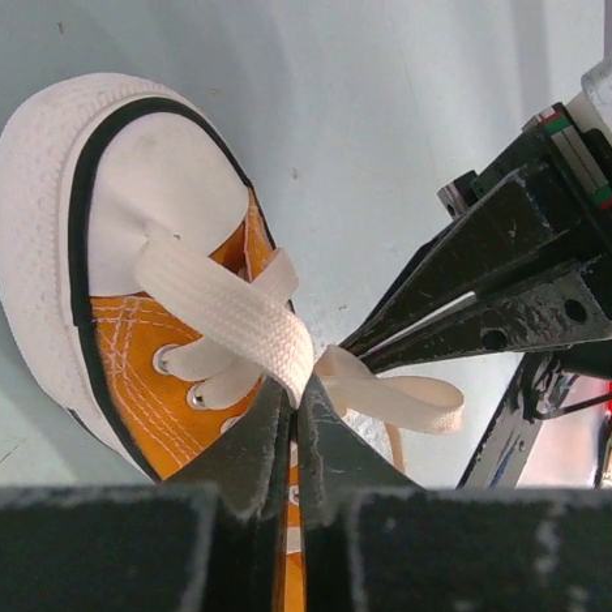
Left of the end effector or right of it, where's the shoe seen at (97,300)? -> Left.
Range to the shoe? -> 5.1 inches.
